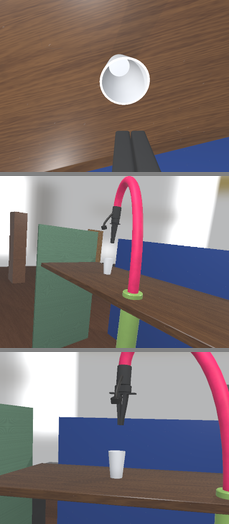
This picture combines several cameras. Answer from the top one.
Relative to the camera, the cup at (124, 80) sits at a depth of eleven inches.
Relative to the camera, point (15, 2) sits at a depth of ten inches.
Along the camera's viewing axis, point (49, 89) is twelve inches out.
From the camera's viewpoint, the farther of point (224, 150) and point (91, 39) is point (224, 150).
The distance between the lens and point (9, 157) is fourteen inches.
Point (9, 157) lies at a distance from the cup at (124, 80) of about fourteen inches.
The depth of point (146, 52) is eleven inches.
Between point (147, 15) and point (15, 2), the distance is nine inches.
